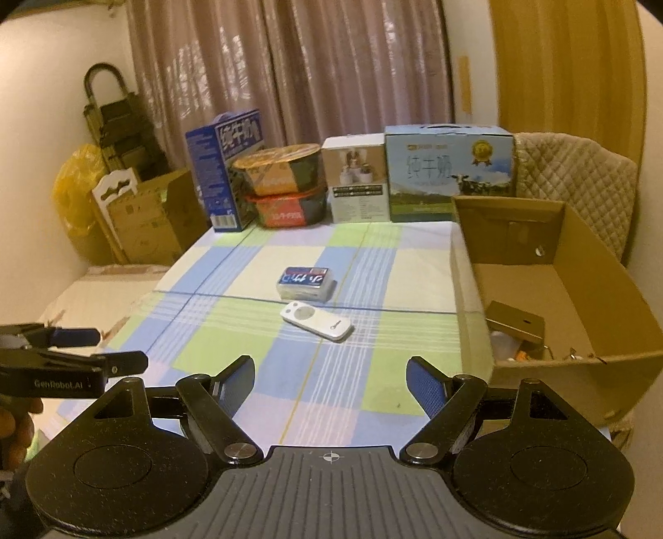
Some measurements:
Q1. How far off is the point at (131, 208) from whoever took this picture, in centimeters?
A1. 116.7

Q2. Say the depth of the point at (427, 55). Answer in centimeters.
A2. 112.7

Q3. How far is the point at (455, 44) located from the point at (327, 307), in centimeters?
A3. 121.4

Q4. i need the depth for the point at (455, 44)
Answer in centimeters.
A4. 89.7

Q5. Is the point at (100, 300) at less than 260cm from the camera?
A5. yes

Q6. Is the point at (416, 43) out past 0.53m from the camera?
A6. yes

